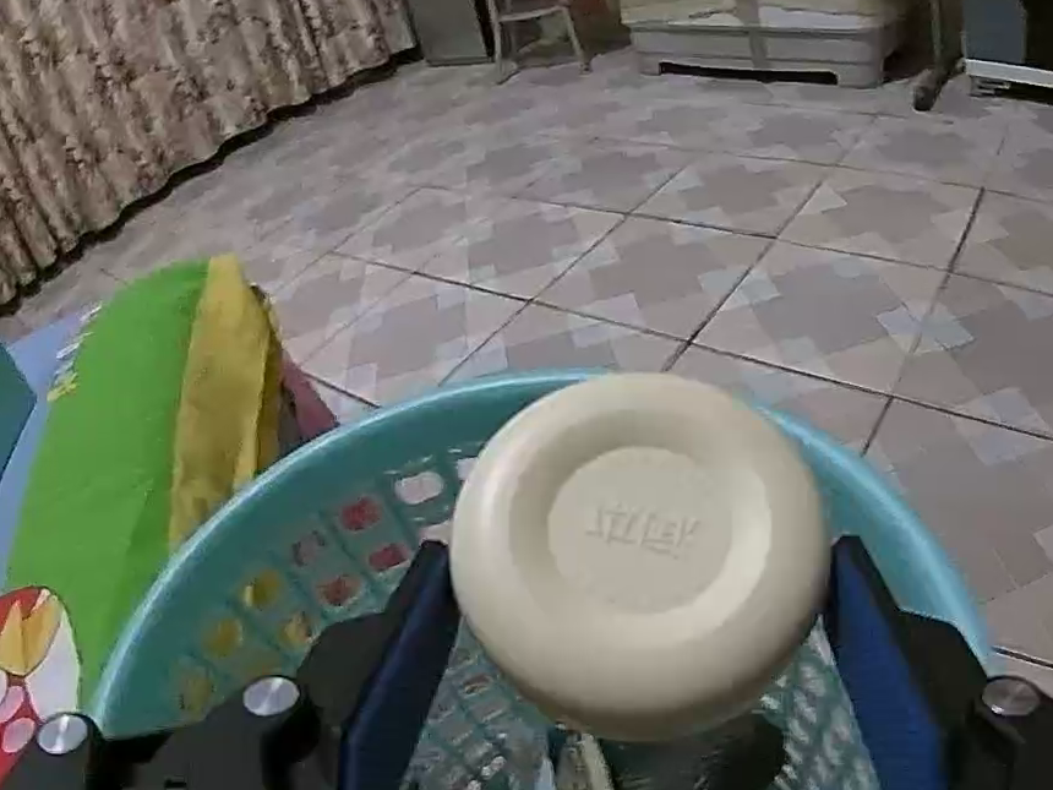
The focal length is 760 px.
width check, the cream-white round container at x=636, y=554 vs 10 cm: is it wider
no
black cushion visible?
no
